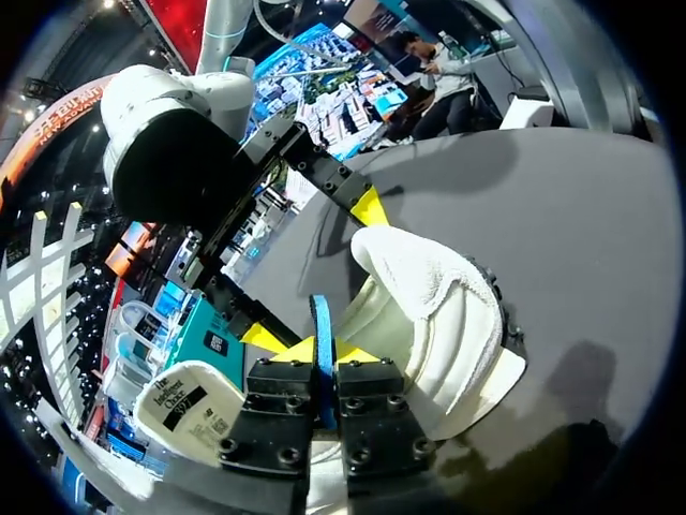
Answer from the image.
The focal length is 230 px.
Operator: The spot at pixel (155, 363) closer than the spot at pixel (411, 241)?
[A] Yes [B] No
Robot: [B]
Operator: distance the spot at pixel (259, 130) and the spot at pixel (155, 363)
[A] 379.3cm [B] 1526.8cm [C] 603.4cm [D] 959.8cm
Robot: [C]
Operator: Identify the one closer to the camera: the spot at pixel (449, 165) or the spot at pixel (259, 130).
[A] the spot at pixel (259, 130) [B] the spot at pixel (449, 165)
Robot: [A]
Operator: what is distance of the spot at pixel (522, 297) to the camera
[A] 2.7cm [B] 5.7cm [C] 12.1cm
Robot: [C]
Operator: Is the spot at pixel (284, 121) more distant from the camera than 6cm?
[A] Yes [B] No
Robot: [A]
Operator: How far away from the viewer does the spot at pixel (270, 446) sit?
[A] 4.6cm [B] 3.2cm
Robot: [A]
